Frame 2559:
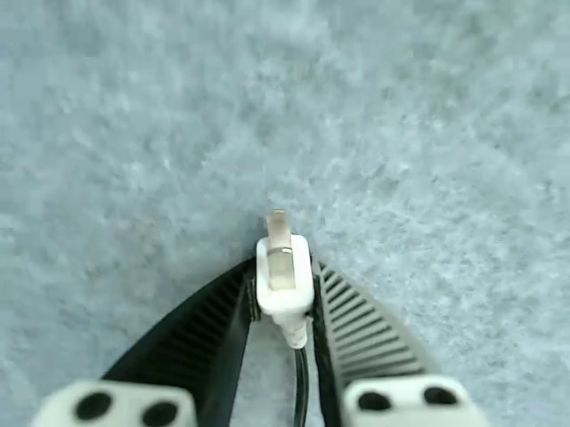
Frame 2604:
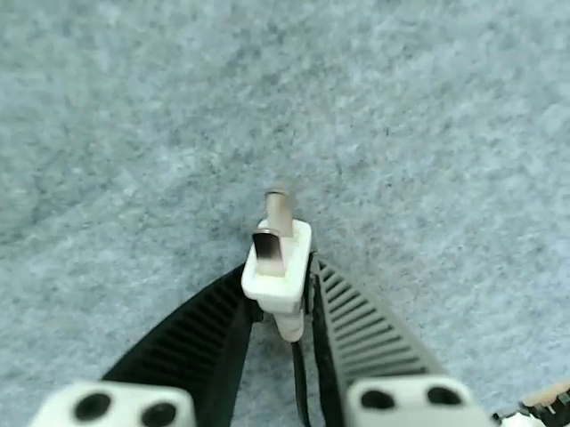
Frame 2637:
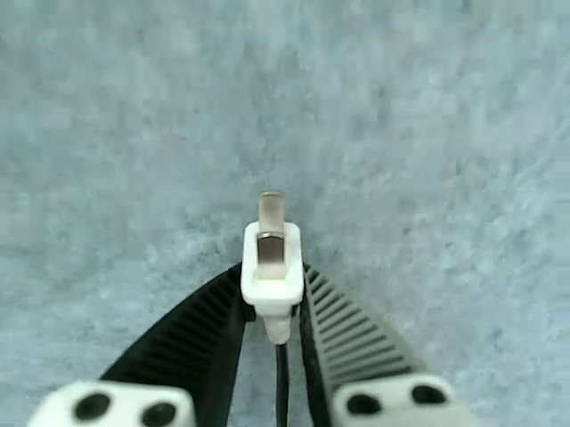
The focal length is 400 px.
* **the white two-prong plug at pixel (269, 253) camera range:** 0.102 m
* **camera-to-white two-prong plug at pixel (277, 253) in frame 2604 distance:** 0.101 m
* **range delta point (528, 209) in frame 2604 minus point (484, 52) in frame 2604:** 0.035 m
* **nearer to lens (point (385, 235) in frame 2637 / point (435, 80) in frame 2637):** Point (435, 80) in frame 2637
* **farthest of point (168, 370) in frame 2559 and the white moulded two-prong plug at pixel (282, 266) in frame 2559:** The white moulded two-prong plug at pixel (282, 266) in frame 2559
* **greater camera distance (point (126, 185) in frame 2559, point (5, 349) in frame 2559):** Point (5, 349) in frame 2559
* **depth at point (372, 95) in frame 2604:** 0.089 m
